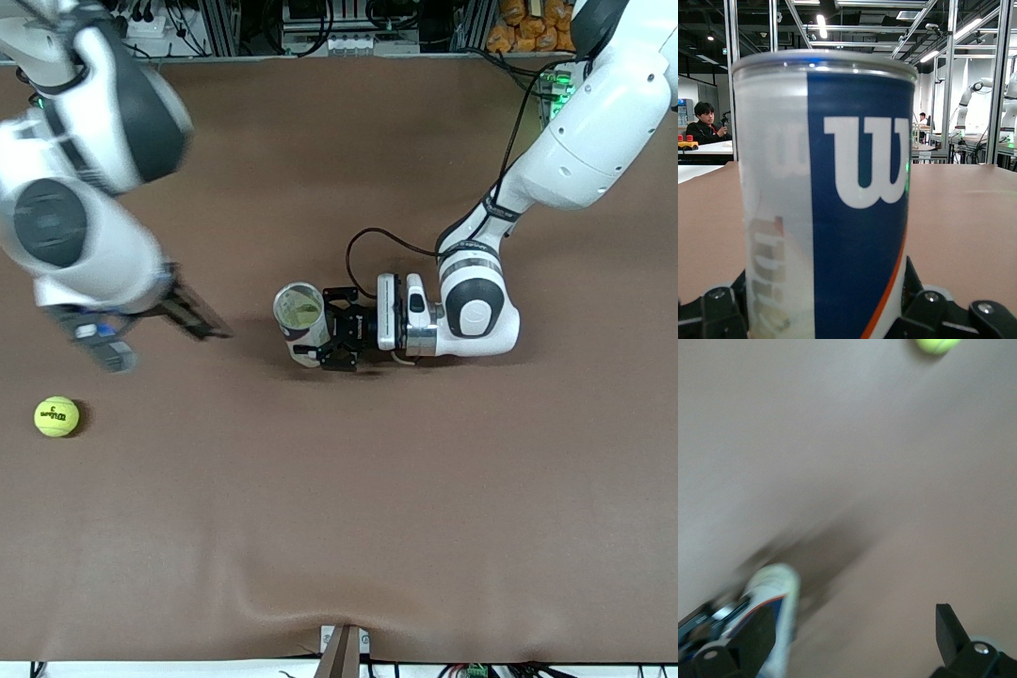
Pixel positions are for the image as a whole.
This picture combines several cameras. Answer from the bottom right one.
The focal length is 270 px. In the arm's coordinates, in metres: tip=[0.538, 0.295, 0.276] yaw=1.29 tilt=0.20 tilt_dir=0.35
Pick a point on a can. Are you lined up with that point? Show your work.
Can: pixel (787, 616)
Going straight down, the gripper lands at: (843, 498)
Gap right in the picture ≈ -0.079 m
Gap up in the picture ≈ -0.125 m
Picture right, in the arm's axes = (cos(yaw), sin(yaw)) = (cos(1.29), sin(1.29)) = (0.277, 0.961)
Picture up, in the arm's axes = (-sin(yaw), cos(yaw)) = (-0.961, 0.277)
Move = gap right · picture right + gap up · picture up = -0.079 · (0.277, 0.961) + (-0.125) · (-0.961, 0.277) = (0.098, -0.111) m
Goal = tip + move = (0.538, 0.295) + (0.098, -0.111) = (0.636, 0.184) m
Distance to move = √(0.098² + (-0.111)²) = 0.148 m
Lined up (within 0.02 m)? 0.148 ≥ 0.02, so no
